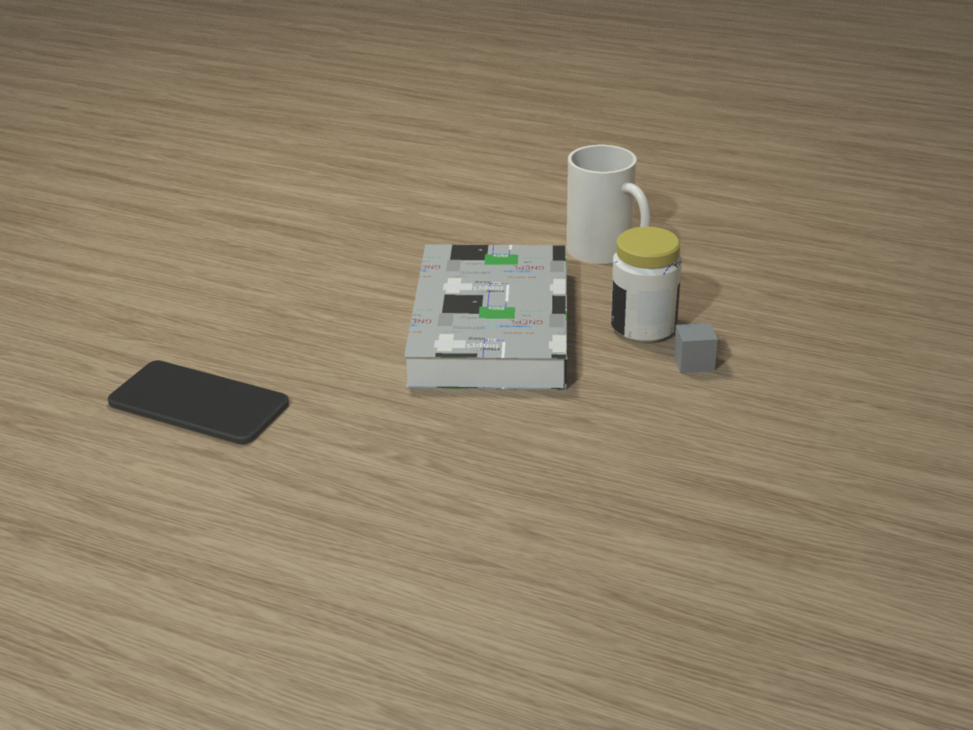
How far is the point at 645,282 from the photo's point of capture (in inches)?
46.00

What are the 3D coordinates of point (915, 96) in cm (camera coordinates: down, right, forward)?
(-36.2, 57.8, 171.1)

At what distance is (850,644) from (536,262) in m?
0.534

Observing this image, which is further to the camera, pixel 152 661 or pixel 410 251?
pixel 410 251

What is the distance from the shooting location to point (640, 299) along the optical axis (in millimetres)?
1180

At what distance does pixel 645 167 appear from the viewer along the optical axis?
1540 mm

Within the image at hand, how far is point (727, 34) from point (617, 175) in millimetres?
754

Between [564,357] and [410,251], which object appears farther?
[410,251]

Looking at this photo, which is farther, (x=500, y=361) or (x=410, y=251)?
(x=410, y=251)

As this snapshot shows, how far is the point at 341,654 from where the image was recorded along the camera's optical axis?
883 millimetres

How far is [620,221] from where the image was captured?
4.333 ft

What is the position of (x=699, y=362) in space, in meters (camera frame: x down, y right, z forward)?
(-0.002, 0.195, 1.162)

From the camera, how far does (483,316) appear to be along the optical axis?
3.905ft

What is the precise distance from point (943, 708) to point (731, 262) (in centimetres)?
60.8

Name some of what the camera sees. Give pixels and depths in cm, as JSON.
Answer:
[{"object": "jar", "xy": [645, 284], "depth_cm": 116.9}, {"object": "mug", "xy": [601, 201], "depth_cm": 130.2}]

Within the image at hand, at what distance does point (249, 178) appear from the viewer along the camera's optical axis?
1.535 meters

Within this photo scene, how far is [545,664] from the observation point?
87.1 centimetres

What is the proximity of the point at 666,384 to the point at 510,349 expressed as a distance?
0.145 metres
